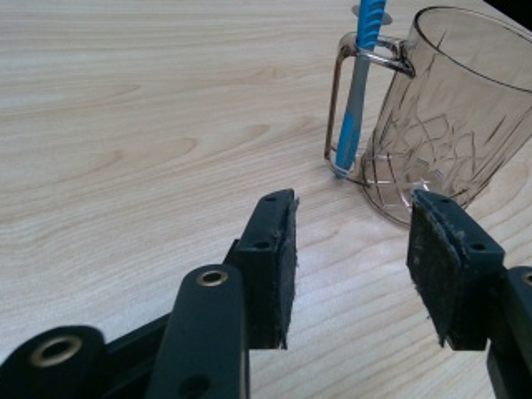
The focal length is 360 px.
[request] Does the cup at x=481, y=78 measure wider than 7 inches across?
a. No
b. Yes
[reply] a. No
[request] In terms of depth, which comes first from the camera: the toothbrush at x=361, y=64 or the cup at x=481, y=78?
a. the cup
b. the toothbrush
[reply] a. the cup
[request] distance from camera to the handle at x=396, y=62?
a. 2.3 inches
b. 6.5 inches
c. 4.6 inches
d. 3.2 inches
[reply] b. 6.5 inches
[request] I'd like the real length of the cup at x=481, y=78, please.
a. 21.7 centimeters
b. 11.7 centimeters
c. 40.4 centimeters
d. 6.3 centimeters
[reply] b. 11.7 centimeters
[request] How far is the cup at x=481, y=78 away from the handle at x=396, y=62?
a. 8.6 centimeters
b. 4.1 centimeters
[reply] b. 4.1 centimeters
